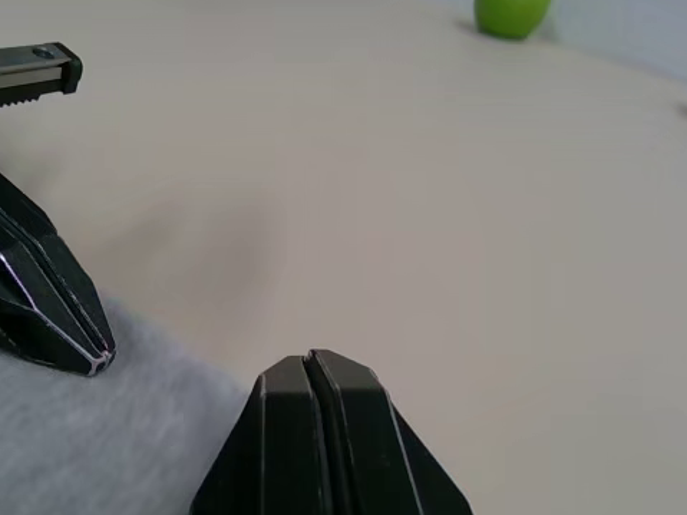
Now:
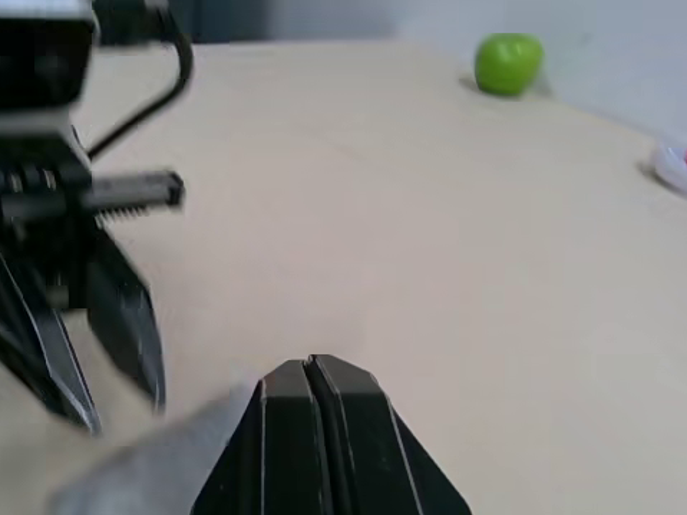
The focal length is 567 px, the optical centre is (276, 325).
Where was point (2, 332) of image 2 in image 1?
moved
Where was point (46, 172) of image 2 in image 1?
moved
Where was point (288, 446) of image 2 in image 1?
on the gripper
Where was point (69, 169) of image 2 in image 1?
moved
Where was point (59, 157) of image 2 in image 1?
moved
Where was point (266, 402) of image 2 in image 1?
on the gripper
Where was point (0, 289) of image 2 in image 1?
moved
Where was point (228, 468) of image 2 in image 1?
on the gripper
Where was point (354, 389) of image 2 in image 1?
on the gripper
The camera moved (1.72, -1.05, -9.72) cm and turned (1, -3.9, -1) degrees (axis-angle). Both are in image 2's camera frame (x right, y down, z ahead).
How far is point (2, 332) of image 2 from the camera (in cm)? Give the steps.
In image 1: it moved, so can't triangulate
Depth by eye ~ 15.8 cm
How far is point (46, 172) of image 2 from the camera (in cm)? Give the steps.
In image 1: it moved, so can't triangulate
Depth by eye ~ 18.1 cm
